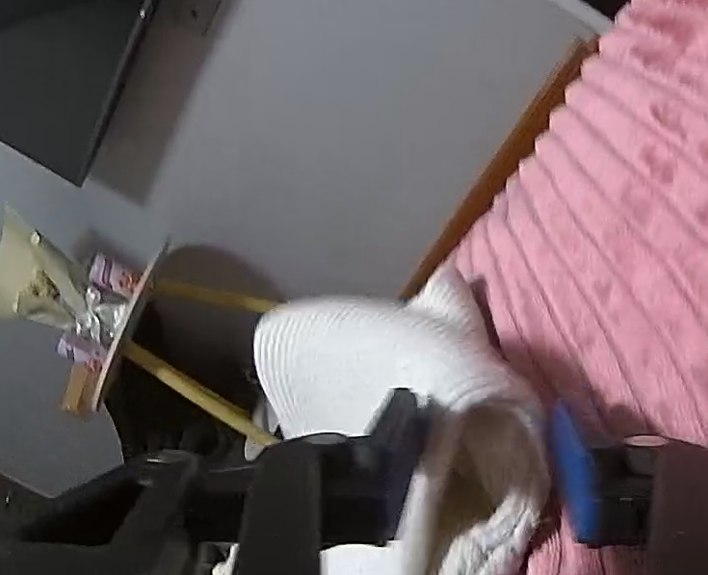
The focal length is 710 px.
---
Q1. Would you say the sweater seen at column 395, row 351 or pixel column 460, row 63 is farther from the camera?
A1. Pixel column 460, row 63

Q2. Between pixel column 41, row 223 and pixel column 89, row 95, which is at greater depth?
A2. Pixel column 41, row 223

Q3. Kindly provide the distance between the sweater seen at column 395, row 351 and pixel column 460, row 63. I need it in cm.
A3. 153 cm

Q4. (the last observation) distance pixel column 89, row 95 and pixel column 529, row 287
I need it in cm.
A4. 158 cm

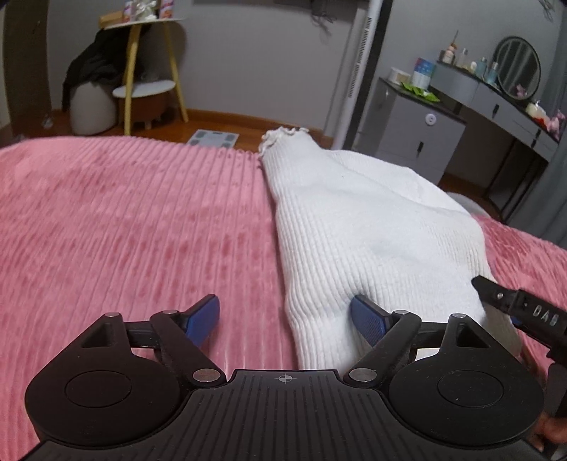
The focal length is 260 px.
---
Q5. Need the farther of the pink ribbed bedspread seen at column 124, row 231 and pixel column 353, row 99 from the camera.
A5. Pixel column 353, row 99

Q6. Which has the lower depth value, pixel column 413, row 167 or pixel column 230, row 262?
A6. Pixel column 230, row 262

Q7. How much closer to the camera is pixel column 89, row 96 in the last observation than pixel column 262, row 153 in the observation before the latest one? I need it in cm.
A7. 67 cm

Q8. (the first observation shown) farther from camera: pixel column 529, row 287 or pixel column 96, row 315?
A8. Pixel column 96, row 315

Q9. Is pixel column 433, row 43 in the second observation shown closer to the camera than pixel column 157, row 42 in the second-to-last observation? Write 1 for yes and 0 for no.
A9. 1

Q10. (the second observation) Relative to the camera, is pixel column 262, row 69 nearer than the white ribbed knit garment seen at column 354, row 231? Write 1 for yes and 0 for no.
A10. 0

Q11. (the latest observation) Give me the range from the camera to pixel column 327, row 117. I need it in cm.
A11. 154 cm

